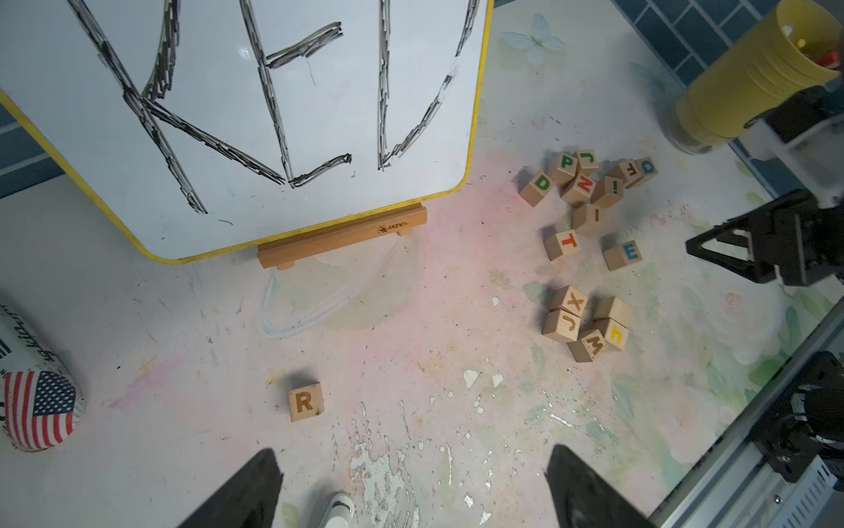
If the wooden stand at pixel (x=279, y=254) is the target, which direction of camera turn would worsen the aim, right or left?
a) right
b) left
a)
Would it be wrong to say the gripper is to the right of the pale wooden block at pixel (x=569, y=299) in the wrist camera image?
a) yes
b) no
a)
